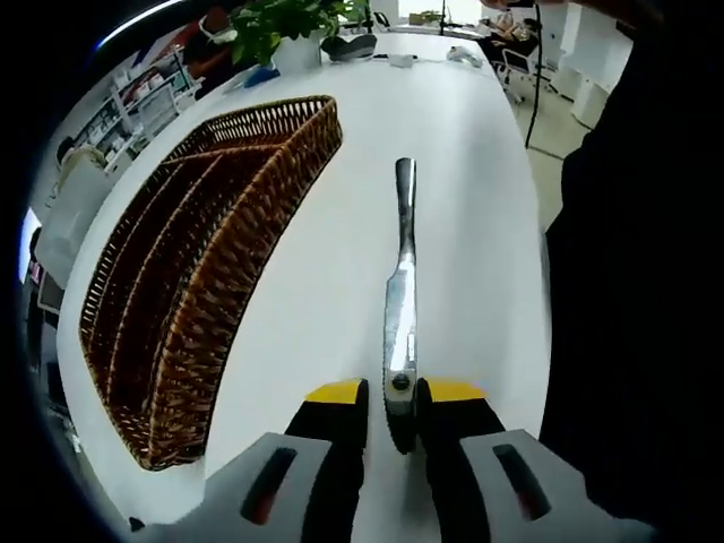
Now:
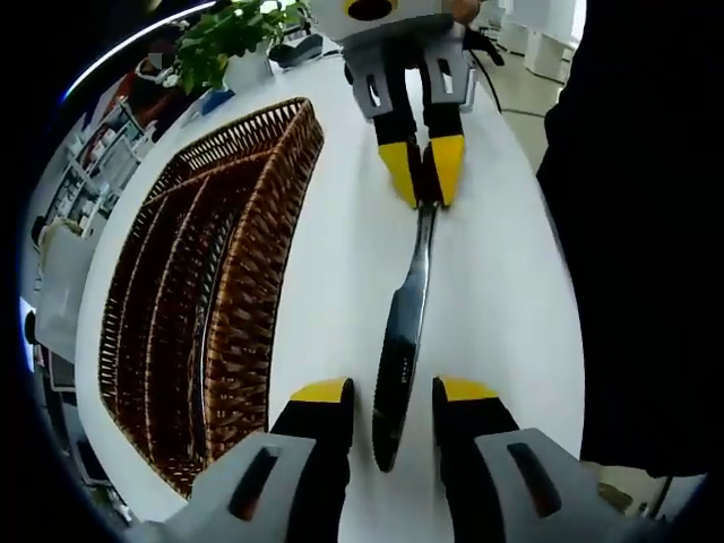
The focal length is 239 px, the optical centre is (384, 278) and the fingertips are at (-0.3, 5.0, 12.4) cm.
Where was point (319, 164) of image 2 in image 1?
[328, 167]
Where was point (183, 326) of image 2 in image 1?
[164, 292]
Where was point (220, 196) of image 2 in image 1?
[227, 176]
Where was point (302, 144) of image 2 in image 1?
[315, 144]
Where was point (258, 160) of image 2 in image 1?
[266, 151]
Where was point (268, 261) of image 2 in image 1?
[250, 254]
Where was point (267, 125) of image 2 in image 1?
[292, 115]
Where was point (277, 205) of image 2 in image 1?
[272, 201]
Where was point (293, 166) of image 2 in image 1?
[299, 165]
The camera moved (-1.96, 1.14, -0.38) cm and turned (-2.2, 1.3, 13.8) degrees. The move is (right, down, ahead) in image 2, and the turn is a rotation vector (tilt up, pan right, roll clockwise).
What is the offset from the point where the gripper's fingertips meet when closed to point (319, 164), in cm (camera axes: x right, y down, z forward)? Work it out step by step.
In image 1: (328, 167)
Lens distortion: large, but it mostly cancels out here
Without the rotation = (328, 167) rotated by (2.2, -1.3, -13.8) degrees = (295, 173)
Shift in x = 295 - 319 = -24 px
Pixels from centre = 295 - 384 = -89 px
Depth = (focal length * move right - pixels from centre * move ahead) / shift = (239 * (-1.96) - (-89) * (-0.38)) / (-24) = (-468.44 - 33.82) / (-24) = -502.26 / (-24) = 20.9 cm
Right of the camera: about -6.3 cm
Down from the camera: about -11.2 cm
From the fingertips = (right, down, depth) - fingertips = (-6.3, -11.2, 20.9) - (-0.3, 5.0, 12.4) = (-6.0, -16.2, 8.5) cm
Between the fingers? no
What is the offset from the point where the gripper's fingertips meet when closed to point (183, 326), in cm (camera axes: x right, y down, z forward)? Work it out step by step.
In image 1: (164, 292)
Lens distortion: too large to triangulate
Depth by eye: about 13.9 cm
Right of the camera: about -16.1 cm
Down from the camera: about 3.8 cm
From the fingertips = (right, down, depth) - fingertips = (-16.1, 3.8, 13.9) - (-0.3, 5.0, 12.4) = (-15.8, -1.2, 1.5) cm
Between the fingers? no
